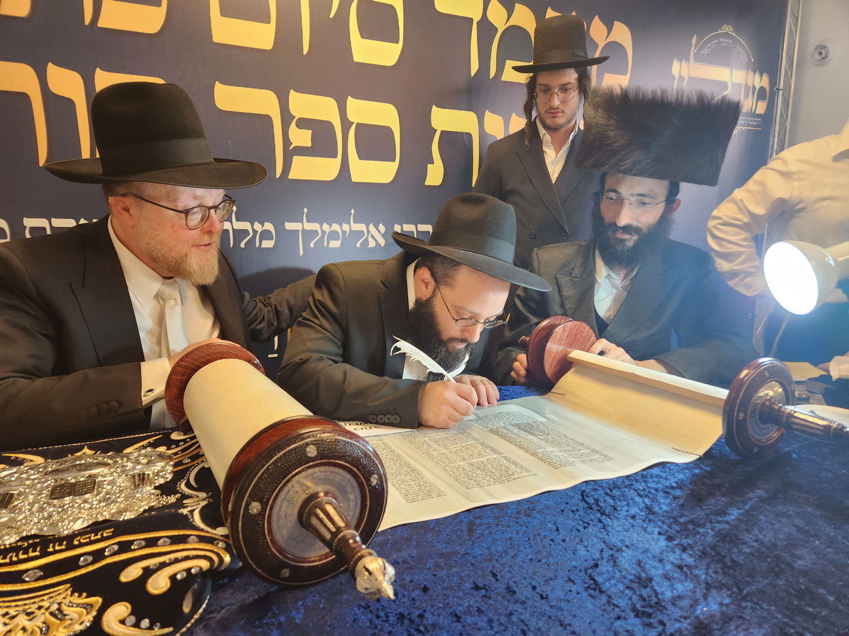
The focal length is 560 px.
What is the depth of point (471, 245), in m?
1.140
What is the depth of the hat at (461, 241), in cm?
121.5
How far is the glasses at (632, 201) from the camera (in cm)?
132.7
